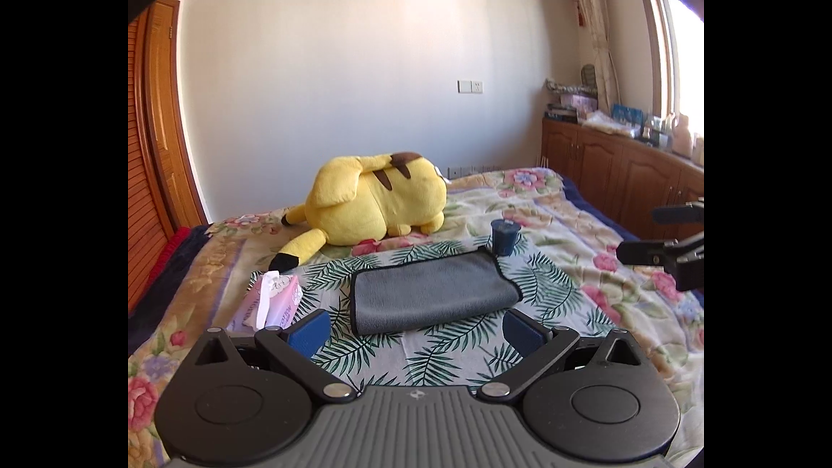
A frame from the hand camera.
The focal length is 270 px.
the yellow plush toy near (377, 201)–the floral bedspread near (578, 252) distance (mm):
535
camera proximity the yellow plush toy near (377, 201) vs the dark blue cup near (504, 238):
dark blue cup
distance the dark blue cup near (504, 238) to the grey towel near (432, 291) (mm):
202
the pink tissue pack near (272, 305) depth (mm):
386
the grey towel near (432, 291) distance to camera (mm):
471
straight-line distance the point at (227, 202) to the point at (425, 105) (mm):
1446
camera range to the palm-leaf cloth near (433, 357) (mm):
362
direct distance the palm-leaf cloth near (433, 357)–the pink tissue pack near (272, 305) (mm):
270
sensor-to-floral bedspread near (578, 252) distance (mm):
606
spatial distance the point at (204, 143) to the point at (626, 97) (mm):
2742
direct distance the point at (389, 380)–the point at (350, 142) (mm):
1471
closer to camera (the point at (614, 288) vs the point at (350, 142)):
point at (614, 288)
